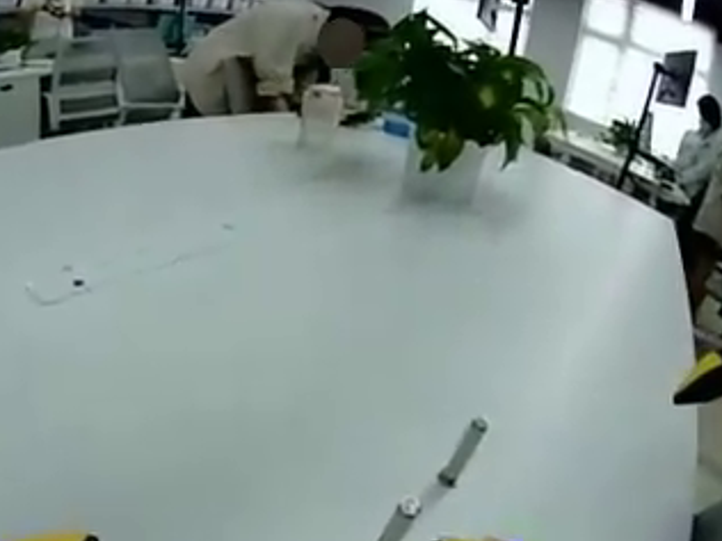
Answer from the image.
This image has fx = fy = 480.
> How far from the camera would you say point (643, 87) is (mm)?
4571 mm
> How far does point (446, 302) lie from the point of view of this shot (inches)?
21.3 in
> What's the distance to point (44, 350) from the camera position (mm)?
321 mm
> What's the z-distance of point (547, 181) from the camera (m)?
1.378 m
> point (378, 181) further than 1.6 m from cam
No
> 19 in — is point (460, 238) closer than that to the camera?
No
